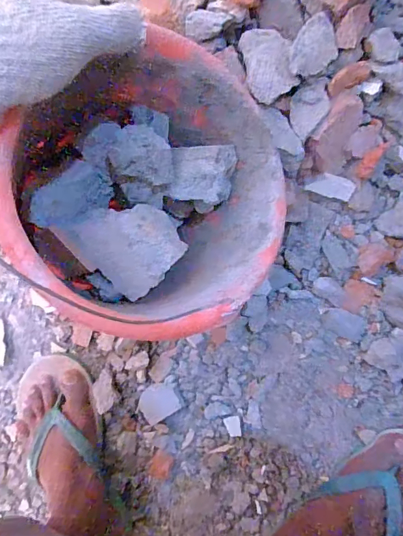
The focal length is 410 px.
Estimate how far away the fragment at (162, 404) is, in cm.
53.5
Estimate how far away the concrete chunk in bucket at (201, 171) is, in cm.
38.2
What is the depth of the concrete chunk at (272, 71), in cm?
40.5
